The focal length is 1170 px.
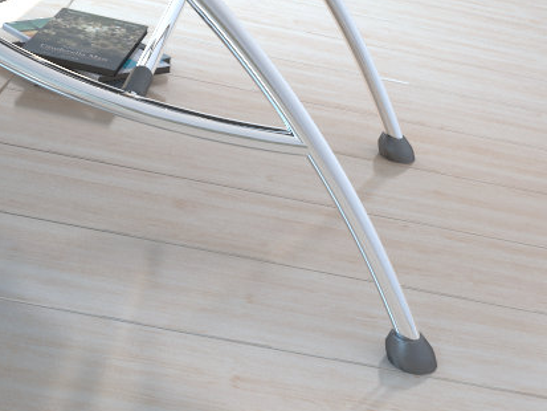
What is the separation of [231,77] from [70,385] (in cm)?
123

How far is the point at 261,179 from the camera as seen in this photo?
213 centimetres

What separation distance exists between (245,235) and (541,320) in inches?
19.5

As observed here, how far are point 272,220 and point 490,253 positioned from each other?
15.2 inches

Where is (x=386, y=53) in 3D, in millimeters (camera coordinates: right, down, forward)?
(281, -376, 2945)

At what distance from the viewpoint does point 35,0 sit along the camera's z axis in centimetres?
280

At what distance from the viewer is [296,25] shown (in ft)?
9.88

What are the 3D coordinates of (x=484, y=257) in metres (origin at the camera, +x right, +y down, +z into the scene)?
(0.36, 0.09, 2.00)

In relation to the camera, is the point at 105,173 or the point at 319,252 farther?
the point at 105,173

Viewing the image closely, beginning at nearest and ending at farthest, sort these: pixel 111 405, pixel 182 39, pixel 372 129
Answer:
1. pixel 111 405
2. pixel 372 129
3. pixel 182 39

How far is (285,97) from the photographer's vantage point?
1.49 meters

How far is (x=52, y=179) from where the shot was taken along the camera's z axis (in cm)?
198

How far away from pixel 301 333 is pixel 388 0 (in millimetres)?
1915

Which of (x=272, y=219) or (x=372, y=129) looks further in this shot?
(x=372, y=129)

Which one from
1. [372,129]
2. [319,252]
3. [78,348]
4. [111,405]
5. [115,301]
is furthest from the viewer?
[372,129]

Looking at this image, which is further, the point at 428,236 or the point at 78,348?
the point at 428,236

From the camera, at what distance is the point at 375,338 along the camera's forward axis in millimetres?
1696

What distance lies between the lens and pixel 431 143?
2.44 m

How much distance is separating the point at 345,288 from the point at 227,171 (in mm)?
416

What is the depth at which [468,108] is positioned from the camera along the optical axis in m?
2.69

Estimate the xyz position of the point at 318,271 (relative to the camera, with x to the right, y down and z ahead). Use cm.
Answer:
(7, 10, 185)

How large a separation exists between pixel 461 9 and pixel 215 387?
220cm

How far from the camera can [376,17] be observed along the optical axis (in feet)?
10.6
